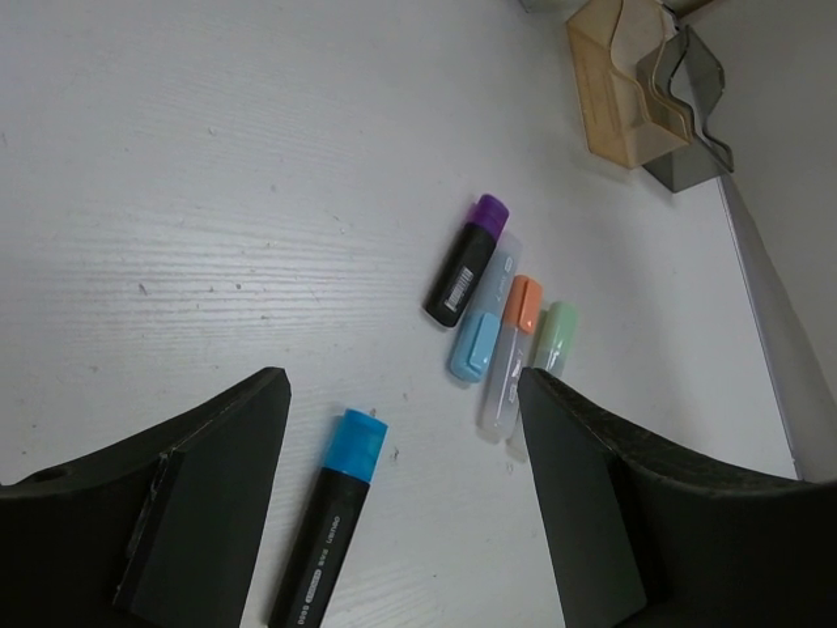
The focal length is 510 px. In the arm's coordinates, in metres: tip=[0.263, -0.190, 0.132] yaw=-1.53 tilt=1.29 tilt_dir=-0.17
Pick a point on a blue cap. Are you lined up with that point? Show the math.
Blue cap: at (353, 454)
Spot straight below the gripper: (259, 426)
Error right in the picture ≈ 0.045 m
Error up in the picture ≈ -0.013 m
Picture right, in the arm's axes = (cos(yaw), sin(yaw)) = (cos(-1.53), sin(-1.53)) = (0.041, -0.999)
Picture up, in the arm's axes = (-sin(yaw), cos(yaw)) = (0.999, 0.041)
Move = error right · picture right + error up · picture up = 0.045 · (0.041, -0.999) + (-0.013) · (0.999, 0.041) = (-0.011, -0.045) m
Goal = tip + move = (0.263, -0.190) + (-0.011, -0.045) = (0.252, -0.235) m
Distance to move = √((-0.011)² + (-0.045)²) = 0.046 m
Lined up (within 0.02 m)? 0.046 ≥ 0.02, so no
